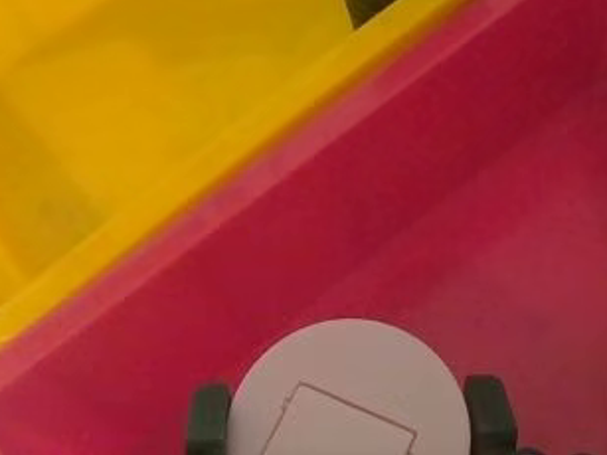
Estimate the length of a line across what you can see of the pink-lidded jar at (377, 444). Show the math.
Real span ≈ 4.9 cm
Opposite edges: (228, 444), (469, 444)
Span in pixels = 469 - 228 = 241 px
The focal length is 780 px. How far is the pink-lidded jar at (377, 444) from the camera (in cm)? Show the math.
Distance = focal length · real span / span in pixels = 780 · 4.9 / 241 = 15.9 cm
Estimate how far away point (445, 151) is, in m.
0.243
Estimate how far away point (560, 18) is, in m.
0.232
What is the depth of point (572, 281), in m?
0.243
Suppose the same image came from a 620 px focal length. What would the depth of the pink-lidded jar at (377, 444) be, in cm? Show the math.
Distance = focal length · real span / span in pixels = 620 · 4.9 / 241 = 12.6 cm
